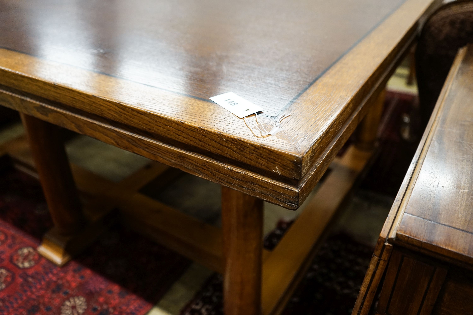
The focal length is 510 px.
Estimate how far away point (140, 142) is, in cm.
68.6
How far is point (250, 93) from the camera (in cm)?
69.6
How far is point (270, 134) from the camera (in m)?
0.611
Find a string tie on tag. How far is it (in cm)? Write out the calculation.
Pixel: (266, 132)
Edges: (248, 127), (290, 115)
Size in pixels = √((290 − 248)² + (127 − 115)²) = 44 px
True size ≈ 5.3 cm
Distance from the camera = focal length × true size ÷ size in pixels = 510 × 5.3 ÷ 44 = 61.4 cm
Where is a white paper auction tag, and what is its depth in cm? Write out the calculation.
Pixel: (236, 104)
Edges: (210, 97), (261, 110)
Size in pixels = √((261 − 210)² + (110 − 97)²) = 53 px
True size ≈ 6.8 cm
Distance from the camera = focal length × true size ÷ size in pixels = 510 × 6.8 ÷ 53 = 65.4 cm
